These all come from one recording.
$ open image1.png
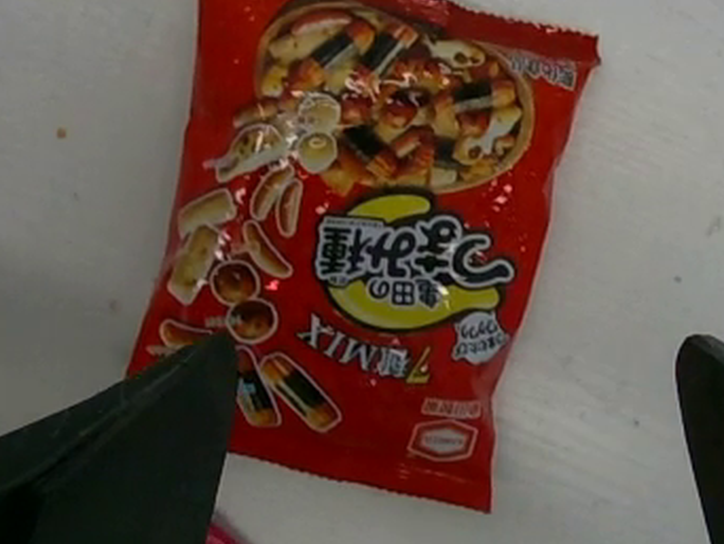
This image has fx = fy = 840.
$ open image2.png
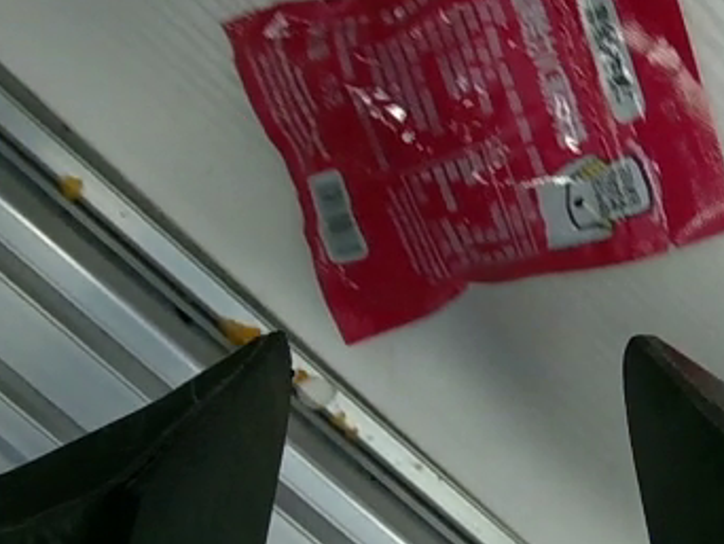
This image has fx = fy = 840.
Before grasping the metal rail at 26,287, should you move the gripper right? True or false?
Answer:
false
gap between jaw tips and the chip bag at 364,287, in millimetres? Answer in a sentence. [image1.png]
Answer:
That's about 76 mm.
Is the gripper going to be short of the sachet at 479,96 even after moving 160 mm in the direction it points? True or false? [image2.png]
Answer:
false
